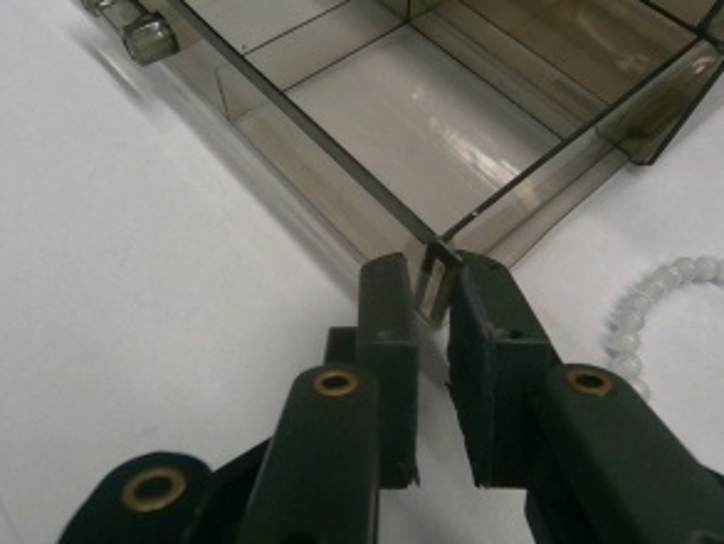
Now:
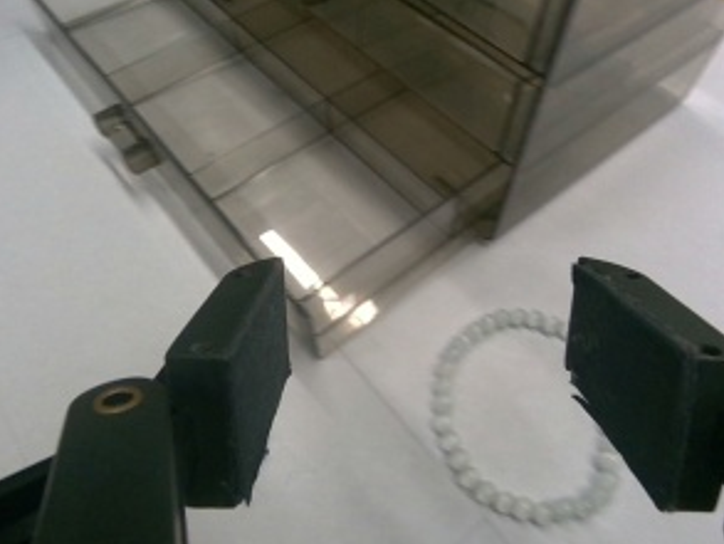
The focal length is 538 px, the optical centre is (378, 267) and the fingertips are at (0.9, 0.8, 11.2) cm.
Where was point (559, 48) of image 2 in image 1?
out of view
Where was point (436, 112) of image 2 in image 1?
out of view
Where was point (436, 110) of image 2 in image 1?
out of view
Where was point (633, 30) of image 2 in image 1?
out of view
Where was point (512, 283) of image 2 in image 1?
[684, 223]
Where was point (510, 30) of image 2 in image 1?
out of view
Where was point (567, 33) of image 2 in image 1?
out of view
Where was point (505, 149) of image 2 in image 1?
[715, 18]
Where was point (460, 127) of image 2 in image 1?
out of view
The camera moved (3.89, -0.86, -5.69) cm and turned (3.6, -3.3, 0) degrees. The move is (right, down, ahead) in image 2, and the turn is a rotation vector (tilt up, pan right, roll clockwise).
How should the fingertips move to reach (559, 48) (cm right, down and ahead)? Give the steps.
Match in image 1: out of view, so can't triangulate
Depth by eye: about 13.1 cm
Right of the camera = (x - centre x) * depth / focal length = (559 - 378) * 13.1 / 538 = 4.4 cm
Down from the camera = (y - centre y) * depth / focal length = (48 - 267) * 13.1 / 538 = -5.3 cm
Offset = (right, down, depth) - fingertips = (4.4, -5.3, 13.1) - (0.9, 0.8, 11.2) = (3.5, -6.1, 1.9) cm
If I closed now, would that point be between the fingertips? no
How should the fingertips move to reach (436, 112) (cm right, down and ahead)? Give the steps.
Match in image 1: out of view, so can't triangulate
Depth by eye: about 18.6 cm
Right of the camera = (x - centre x) * depth / focal length = (436 - 378) * 18.6 / 538 = 2.0 cm
Down from the camera = (y - centre y) * depth / focal length = (112 - 267) * 18.6 / 538 = -5.4 cm
Offset = (right, down, depth) - fingertips = (2.0, -5.4, 18.6) - (0.9, 0.8, 11.2) = (1.1, -6.2, 7.4) cm
If I closed now, would that point be between the fingertips? no
